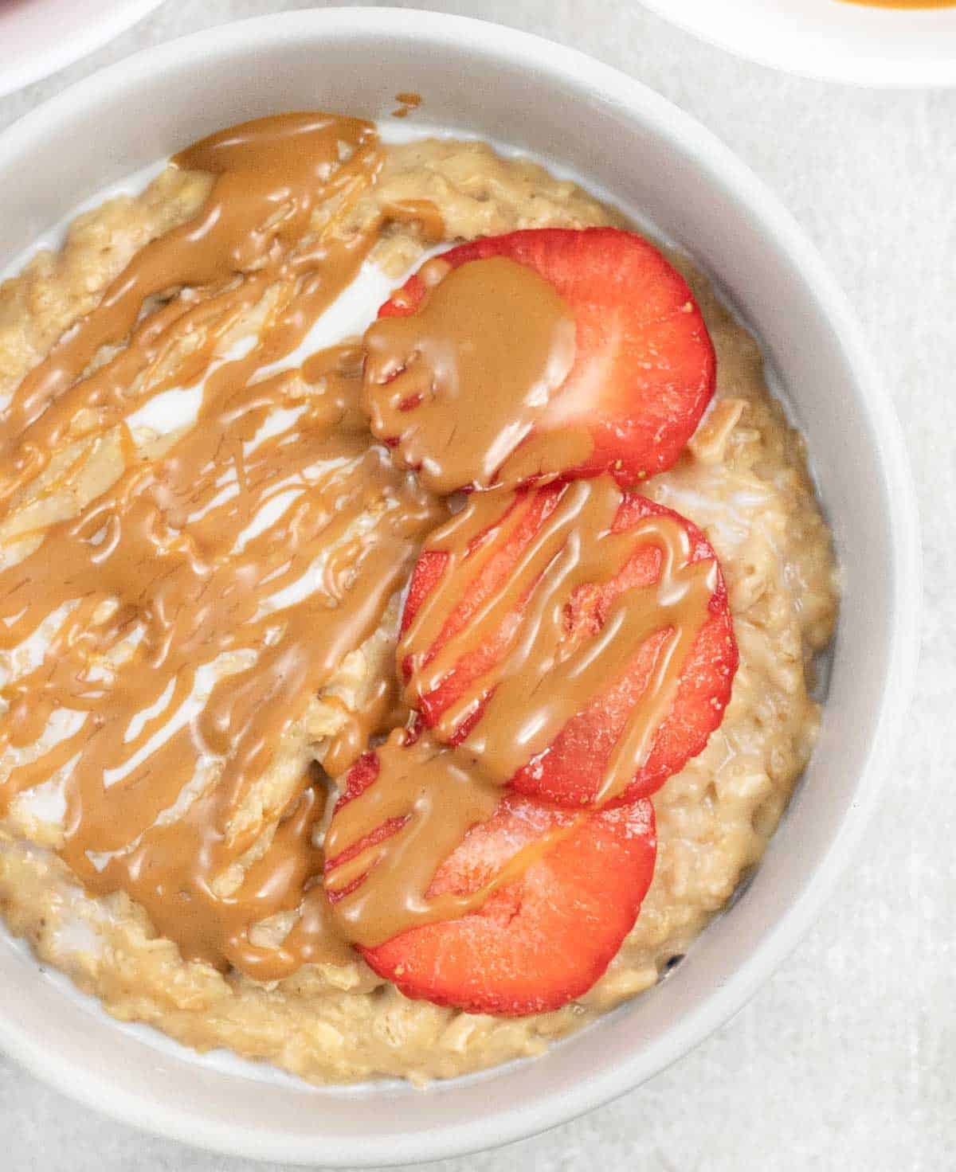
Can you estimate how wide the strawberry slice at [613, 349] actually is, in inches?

around 1.3 inches

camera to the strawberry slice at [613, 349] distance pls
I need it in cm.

around 25.4 centimeters

